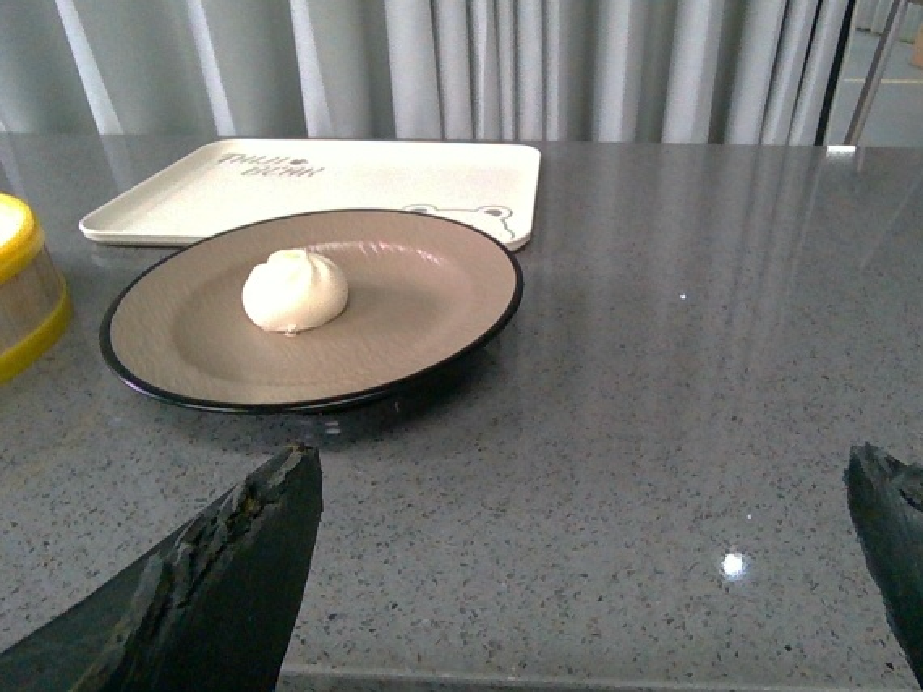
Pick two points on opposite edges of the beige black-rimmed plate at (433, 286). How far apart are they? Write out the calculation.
True size ≈ 21.7 cm
Edge pixels: (101, 345), (522, 280)
Size in pixels = √((522 − 101)² + (345 − 280)²) = 426 px
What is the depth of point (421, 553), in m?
0.27
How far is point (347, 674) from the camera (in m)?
0.22
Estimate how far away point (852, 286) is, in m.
0.47
